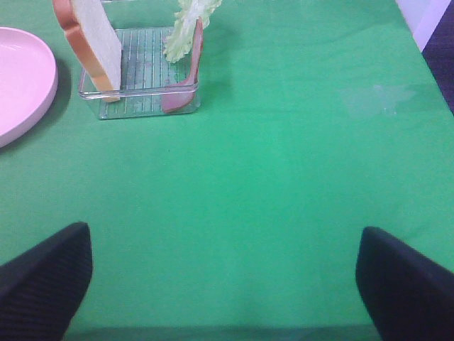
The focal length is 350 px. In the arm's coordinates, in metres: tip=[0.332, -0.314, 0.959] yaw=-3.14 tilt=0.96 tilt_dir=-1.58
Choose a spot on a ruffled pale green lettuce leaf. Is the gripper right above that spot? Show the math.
Ruffled pale green lettuce leaf: pixel (179, 42)
Going straight down, the gripper lands at: (217, 340)
Gap right in the image ≈ -0.052 m
Gap up in the image ≈ 0.344 m
Image right, in the arm's axes = (cos(yaw), sin(yaw)) = (cos(-3.14), sin(-3.14)) = (-1.000, -0.002)
Image up, in the arm's axes = (-sin(yaw), cos(yaw)) = (0.002, -1.000)
Move = gap right × image right + gap up × image up = -0.052 × (-1.000, -0.002) + 0.344 × (0.002, -1.000) = (0.053, -0.344) m
New position = tip + move = (0.332, -0.314) + (0.053, -0.344) = (0.385, -0.658) m
Distance to move = √(0.053² + (-0.344)²) = 0.348 m
Lined up (within 0.02 m)? 0.348 ≥ 0.02, so no
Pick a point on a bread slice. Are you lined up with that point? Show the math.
Bread slice: pixel (90, 35)
Going straight down, the gripper lands at: (217, 340)
Gap right in the image ≈ -0.135 m
Gap up in the image ≈ 0.273 m
Image right, in the arm's axes = (cos(yaw), sin(yaw)) = (cos(-3.14), sin(-3.14)) = (-1.000, -0.002)
Image up, in the arm's axes = (-sin(yaw), cos(yaw)) = (0.002, -1.000)
Move = gap right × image right + gap up × image up = -0.135 × (-1.000, -0.002) + 0.273 × (0.002, -1.000) = (0.136, -0.273) m
New position = tip + move = (0.332, -0.314) + (0.136, -0.273) = (0.468, -0.587) m
Distance to move = √(0.136² + (-0.273)²) = 0.305 m
Lined up (within 0.02 m)? 0.305 ≥ 0.02, so no
